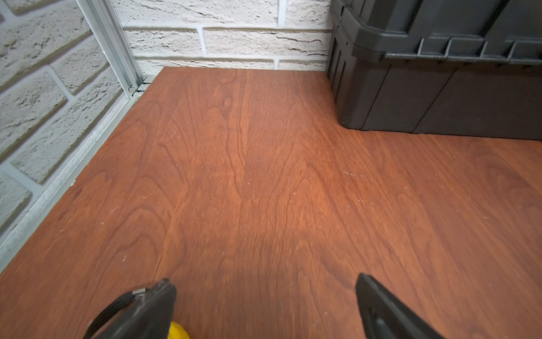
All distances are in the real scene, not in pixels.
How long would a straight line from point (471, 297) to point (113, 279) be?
~0.286 m
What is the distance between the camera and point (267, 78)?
~0.373 m
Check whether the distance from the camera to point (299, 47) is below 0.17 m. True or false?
false
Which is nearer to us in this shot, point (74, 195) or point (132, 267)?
point (132, 267)
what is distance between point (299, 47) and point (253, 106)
~0.169 m
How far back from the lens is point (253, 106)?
~0.312 m
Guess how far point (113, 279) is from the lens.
~0.152 m
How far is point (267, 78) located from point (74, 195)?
~0.327 m
